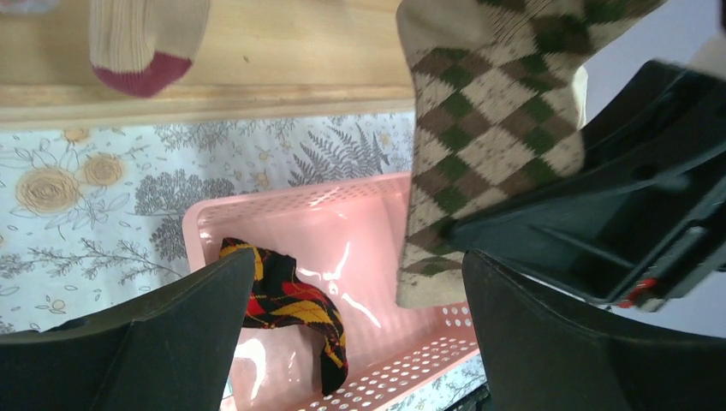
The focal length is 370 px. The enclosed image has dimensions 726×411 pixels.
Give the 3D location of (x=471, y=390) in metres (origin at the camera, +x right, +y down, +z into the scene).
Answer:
(0.142, 0.242, 0.490)

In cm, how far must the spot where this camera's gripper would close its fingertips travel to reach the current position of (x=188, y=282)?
6.6

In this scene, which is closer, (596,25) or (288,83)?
(596,25)

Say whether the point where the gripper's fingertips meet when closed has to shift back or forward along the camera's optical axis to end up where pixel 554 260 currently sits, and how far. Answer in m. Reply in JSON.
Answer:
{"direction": "forward", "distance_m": 0.023}

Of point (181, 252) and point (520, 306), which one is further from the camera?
point (181, 252)

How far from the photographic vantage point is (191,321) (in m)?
0.094

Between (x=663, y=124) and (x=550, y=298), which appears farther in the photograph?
(x=663, y=124)

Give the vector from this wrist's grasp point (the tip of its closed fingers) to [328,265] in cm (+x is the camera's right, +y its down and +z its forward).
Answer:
(-3.9, 4.4, 26.6)

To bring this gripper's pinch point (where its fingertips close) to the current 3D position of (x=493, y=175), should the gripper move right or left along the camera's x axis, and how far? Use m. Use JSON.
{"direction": "right", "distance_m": 0.060}

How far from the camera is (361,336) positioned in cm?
41.7

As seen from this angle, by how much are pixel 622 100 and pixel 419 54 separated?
0.315 ft

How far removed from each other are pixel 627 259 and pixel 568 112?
0.071 meters

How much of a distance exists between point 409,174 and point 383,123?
0.447 ft

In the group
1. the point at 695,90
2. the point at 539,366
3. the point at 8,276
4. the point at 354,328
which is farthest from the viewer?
the point at 354,328

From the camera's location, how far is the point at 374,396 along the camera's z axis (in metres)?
0.344

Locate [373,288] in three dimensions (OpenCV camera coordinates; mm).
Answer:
(10, 95, 439)

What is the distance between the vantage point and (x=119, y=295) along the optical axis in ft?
1.009

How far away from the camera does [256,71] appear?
1.363 feet

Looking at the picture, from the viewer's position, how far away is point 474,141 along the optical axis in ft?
0.548

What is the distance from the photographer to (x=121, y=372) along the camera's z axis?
0.068m

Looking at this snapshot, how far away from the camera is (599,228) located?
0.163 meters

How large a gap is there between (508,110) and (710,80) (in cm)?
7.7

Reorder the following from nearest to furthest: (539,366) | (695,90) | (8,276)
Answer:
(539,366)
(695,90)
(8,276)

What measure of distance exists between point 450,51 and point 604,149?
8.3 cm

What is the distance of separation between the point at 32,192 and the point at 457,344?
16.99 inches

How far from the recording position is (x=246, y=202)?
30.5cm

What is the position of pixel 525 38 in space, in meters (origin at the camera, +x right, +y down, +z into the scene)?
(0.074, -0.079, 0.168)
